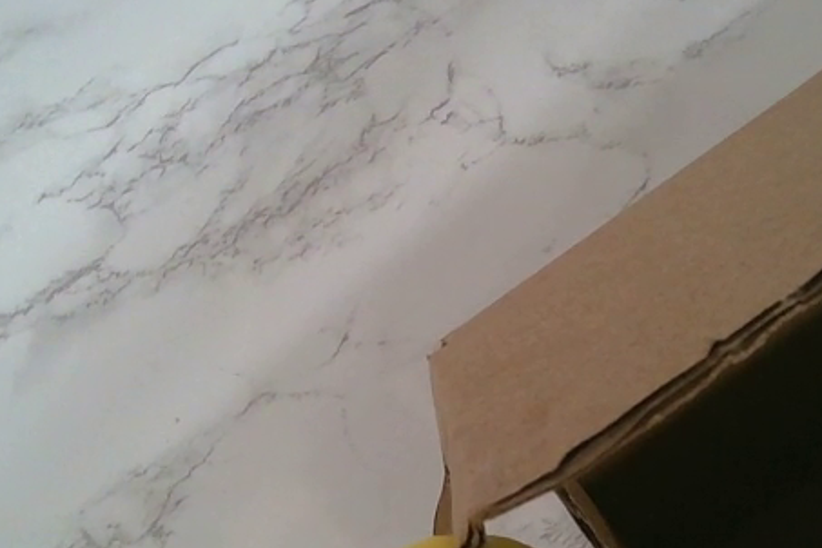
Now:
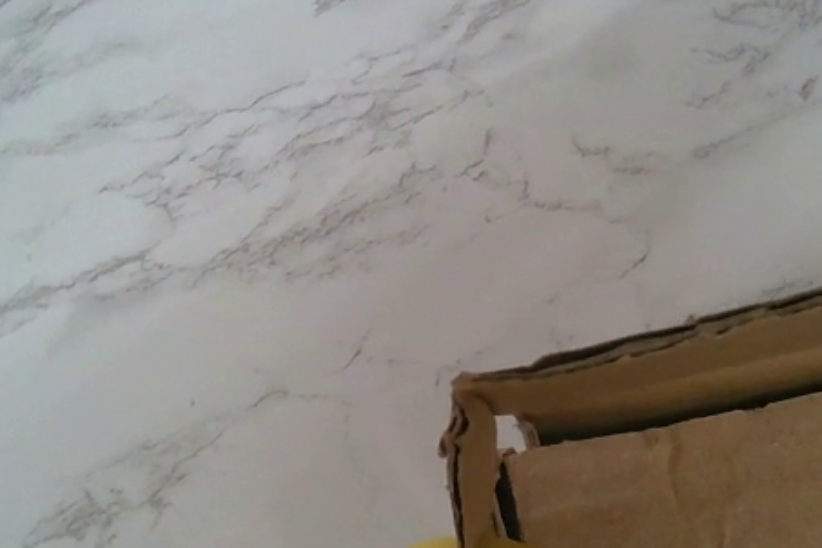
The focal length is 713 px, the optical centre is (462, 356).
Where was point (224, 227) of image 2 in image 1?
[178, 220]
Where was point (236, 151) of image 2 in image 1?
[177, 132]
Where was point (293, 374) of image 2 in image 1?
[278, 373]
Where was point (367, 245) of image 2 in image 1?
[336, 217]
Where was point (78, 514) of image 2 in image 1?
out of view
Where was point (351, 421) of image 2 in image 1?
[349, 416]
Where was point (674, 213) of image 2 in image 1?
[672, 127]
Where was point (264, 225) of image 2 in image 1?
[220, 211]
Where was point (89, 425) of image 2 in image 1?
[73, 459]
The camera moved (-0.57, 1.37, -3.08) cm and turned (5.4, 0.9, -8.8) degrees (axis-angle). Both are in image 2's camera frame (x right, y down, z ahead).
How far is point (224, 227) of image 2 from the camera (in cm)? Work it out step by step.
Same point in image 1: (178, 220)
Lens distortion: small
Without the rotation = (178, 220) rotated by (-5.4, -0.9, 8.8) degrees = (189, 246)
Parallax in x = 189 - 224 = -35 px
Pixels from centre = 189 - 462 = -273 px
Depth = (focal length · move right - pixels from centre · move ahead) / parallax = (713 · (-0.57) - (-273) · (-3.08)) / (-35) = (-406.41 - 840.84) / (-35) = -1247.25 / (-35) = 35.6 cm
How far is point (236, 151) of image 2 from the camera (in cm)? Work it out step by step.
Same point in image 1: (177, 132)
Lens distortion: small
Without the rotation = (177, 132) rotated by (-5.4, -0.9, 8.8) degrees = (204, 162)
Parallax in x = 204 - 236 = -32 px
Pixels from centre = 204 - 462 = -258 px
Depth = (focal length · move right - pixels from centre · move ahead) / parallax = (713 · (-0.57) - (-258) · (-3.08)) / (-32) = (-406.41 - 794.64) / (-32) = -1201.05 / (-32) = 37.5 cm
